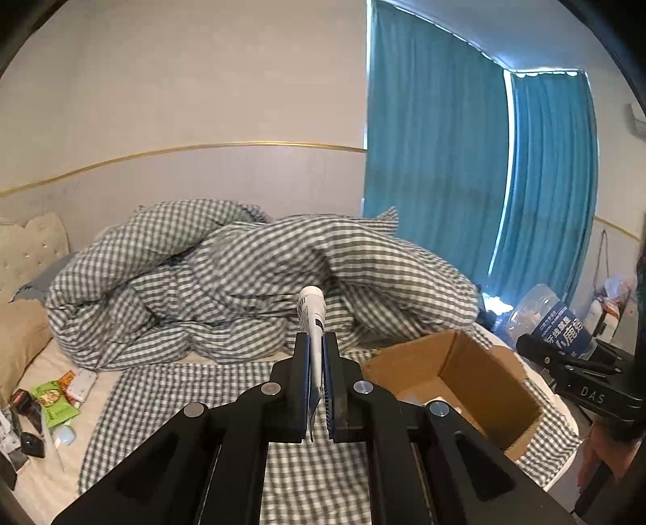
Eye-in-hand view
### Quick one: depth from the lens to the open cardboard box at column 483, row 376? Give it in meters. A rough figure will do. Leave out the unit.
0.39

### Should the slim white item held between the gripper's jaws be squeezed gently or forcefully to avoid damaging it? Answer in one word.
Gently

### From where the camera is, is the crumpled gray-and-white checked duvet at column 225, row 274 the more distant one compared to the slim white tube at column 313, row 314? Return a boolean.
true

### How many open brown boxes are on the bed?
There is one open brown box on the bed.

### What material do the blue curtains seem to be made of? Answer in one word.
Fabric

